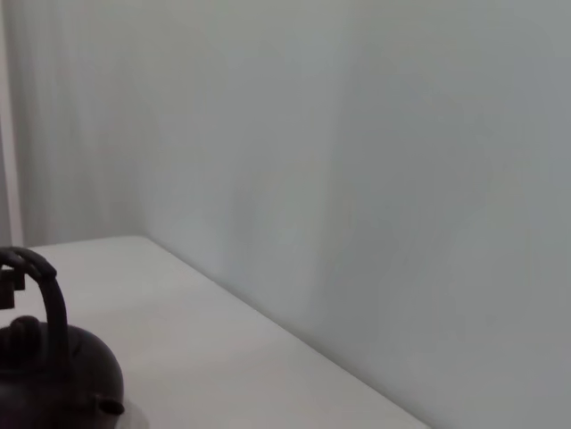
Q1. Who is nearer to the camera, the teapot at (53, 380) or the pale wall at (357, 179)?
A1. teapot

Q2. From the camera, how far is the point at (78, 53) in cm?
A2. 98.9

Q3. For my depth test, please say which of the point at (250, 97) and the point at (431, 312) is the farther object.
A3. point at (250, 97)

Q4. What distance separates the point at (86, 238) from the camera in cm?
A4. 109.6

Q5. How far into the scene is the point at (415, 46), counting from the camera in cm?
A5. 42.6

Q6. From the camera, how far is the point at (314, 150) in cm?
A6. 53.3

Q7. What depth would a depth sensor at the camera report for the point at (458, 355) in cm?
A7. 43.4

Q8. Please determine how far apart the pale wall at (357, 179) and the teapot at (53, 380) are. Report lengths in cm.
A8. 29.1

